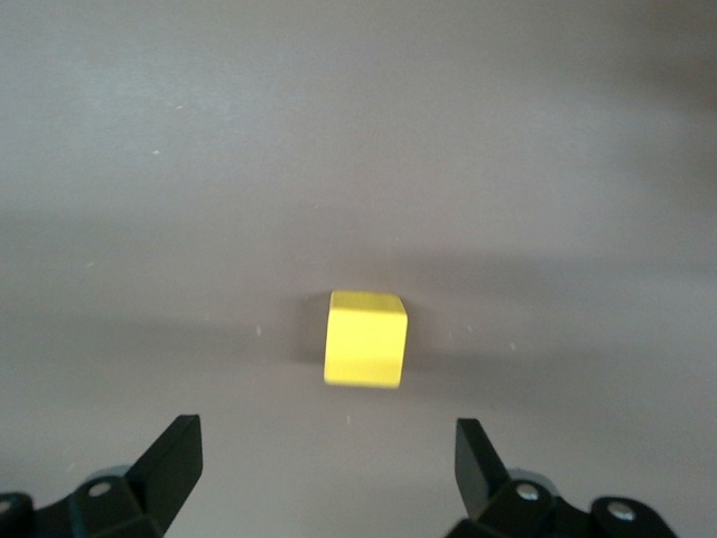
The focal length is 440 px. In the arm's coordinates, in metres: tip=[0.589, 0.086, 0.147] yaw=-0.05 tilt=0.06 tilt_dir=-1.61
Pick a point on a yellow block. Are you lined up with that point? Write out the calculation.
Yellow block: pixel (366, 322)
Going straight down, the gripper lands at: (342, 335)
Offset right in the image ≈ 0.016 m
Offset up in the image ≈ 0.008 m
Image right, in the arm's axes = (cos(yaw), sin(yaw)) = (cos(-0.05), sin(-0.05)) = (0.999, -0.050)
Image up, in the arm's axes = (-sin(yaw), cos(yaw)) = (0.050, 0.999)
Move = offset right · image right + offset up · image up = 0.016 · (0.999, -0.050) + 0.008 · (0.050, 0.999) = (0.016, 0.007) m
New position = tip + move = (0.589, 0.086) + (0.016, 0.007) = (0.605, 0.093) m
Distance to move = √(0.016² + 0.007²) = 0.017 m
Lined up (within 0.02 m)? 0.017 < 0.02, so yes
